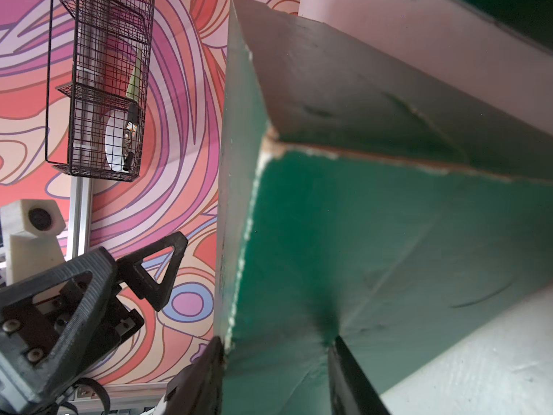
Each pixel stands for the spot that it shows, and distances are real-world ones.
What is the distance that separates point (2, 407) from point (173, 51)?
1.717 ft

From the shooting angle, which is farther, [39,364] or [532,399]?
[39,364]

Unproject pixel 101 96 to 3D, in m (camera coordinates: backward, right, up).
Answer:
(-0.430, -0.305, 0.180)

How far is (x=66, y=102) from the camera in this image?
1.478 ft

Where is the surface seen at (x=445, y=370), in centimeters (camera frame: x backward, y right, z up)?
(-13.7, 9.6, -8.6)

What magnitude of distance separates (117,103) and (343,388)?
51.2cm

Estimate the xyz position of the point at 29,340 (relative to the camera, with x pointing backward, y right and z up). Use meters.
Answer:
(-0.146, -0.147, -0.074)

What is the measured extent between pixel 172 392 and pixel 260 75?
0.401 meters

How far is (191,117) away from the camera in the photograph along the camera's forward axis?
20.35 inches

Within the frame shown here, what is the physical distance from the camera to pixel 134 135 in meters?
0.395

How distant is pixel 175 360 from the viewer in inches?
24.26

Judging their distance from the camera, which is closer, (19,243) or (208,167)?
(19,243)

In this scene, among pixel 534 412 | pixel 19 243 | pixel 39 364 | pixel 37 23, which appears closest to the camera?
pixel 534 412

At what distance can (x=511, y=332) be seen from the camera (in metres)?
0.111

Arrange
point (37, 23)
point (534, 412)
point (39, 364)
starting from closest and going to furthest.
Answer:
1. point (534, 412)
2. point (39, 364)
3. point (37, 23)

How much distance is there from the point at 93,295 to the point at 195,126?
0.431m

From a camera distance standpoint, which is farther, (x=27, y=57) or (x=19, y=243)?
(x=27, y=57)

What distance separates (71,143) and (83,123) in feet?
0.123

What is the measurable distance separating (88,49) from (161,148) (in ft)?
0.615

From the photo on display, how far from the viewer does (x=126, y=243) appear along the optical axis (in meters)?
0.536

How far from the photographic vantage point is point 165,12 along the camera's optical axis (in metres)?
0.472

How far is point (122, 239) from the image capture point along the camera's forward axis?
1.749 ft

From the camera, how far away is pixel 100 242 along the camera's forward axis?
523 millimetres
